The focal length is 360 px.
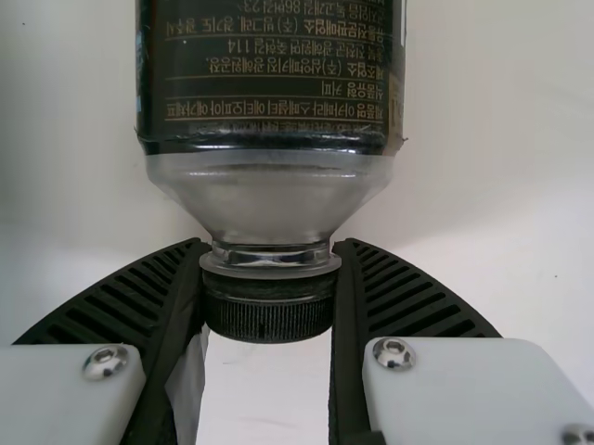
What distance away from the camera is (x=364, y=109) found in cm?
8.7

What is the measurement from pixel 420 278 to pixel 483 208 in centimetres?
6.9

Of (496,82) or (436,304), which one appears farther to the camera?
(496,82)

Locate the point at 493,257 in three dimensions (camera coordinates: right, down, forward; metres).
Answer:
(0.082, 0.017, 0.151)

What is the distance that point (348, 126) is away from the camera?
3.36 inches

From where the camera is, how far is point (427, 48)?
0.140m

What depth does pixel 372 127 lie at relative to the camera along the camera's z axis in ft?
0.290

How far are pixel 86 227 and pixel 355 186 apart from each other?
106mm

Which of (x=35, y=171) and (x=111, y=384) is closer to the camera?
(x=111, y=384)

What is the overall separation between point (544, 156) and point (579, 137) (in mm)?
17

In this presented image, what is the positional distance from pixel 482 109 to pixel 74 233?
0.546 feet

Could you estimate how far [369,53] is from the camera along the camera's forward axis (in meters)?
0.087

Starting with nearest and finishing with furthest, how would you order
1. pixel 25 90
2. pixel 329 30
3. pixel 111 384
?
pixel 111 384 → pixel 329 30 → pixel 25 90

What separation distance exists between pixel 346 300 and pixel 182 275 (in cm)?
4.6

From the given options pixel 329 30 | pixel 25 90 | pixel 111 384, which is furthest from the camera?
pixel 25 90

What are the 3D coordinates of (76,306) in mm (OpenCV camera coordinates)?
(-52, 21, 84)

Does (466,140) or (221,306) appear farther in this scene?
(466,140)

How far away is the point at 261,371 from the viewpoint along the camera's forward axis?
0.487 feet

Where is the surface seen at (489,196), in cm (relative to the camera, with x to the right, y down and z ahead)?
(7.9, -0.9, 14.8)

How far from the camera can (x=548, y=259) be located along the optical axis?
0.153 m

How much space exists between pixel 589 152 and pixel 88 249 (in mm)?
206

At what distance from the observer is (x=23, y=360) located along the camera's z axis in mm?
66

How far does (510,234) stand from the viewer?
0.151 m
